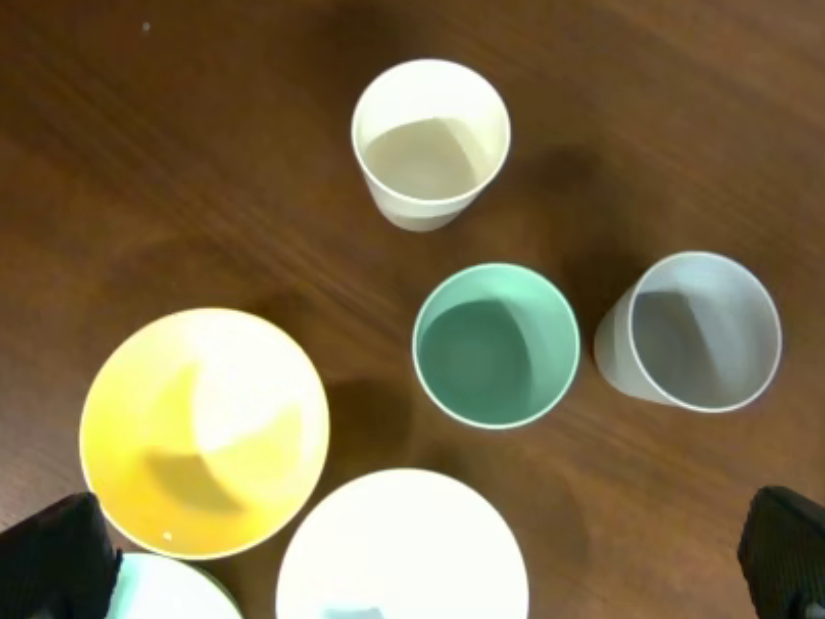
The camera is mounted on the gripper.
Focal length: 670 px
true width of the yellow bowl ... 119 millimetres
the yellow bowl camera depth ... 367 millimetres
